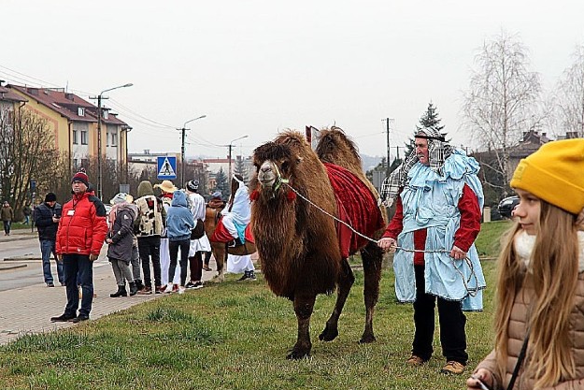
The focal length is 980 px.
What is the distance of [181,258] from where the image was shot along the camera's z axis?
63.8 feet

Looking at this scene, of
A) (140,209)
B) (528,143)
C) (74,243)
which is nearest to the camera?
(74,243)

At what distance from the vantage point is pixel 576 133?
5968cm

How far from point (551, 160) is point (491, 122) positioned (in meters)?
56.2

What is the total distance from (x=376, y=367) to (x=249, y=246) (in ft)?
32.6

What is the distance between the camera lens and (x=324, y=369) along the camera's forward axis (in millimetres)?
9365

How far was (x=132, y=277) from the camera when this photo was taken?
18942 mm

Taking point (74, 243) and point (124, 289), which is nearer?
point (74, 243)

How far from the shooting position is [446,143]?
372 inches

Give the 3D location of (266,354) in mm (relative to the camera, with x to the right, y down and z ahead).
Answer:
(-265, 1680, 10344)

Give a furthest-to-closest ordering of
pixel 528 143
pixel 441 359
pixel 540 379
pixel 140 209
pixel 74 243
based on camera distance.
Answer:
1. pixel 528 143
2. pixel 140 209
3. pixel 74 243
4. pixel 441 359
5. pixel 540 379

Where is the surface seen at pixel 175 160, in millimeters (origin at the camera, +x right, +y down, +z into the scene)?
(-3866, -1146, 32629)

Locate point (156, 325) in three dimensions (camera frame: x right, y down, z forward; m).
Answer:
(-1.74, 1.69, 12.72)

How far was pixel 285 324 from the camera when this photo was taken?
12754 millimetres

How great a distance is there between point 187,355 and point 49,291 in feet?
36.0

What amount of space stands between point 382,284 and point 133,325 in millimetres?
6323

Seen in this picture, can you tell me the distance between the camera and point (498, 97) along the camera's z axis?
58453 millimetres

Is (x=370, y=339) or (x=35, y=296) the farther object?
(x=35, y=296)

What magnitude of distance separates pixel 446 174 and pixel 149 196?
429 inches

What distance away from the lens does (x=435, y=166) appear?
30.3ft

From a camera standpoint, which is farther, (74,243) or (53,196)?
(53,196)

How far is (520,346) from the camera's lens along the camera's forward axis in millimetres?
3556

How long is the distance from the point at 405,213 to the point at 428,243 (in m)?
0.46
